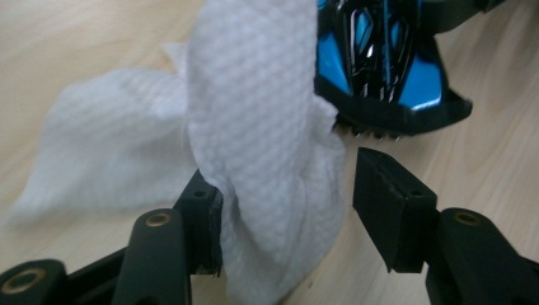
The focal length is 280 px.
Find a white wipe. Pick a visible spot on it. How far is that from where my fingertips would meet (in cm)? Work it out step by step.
Where the fingertips would meet: at (293, 170), depth: about 11.4 cm
White wipe: at (254, 146), depth: about 7.3 cm
Forward = object depth - fingertip depth = 7.3 - 11.4 = -4.1 cm
Right of the fingertips: about -1.4 cm
Down from the fingertips: about -0.9 cm
Distance = sqrt(forward^2 + right^2 + down^2) = sqrt((-4.1)^2 + (-1.4)^2 + (-0.9)^2) = 4.4 cm
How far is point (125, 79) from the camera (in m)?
0.098
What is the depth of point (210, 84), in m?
0.069
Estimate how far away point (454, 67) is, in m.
0.158
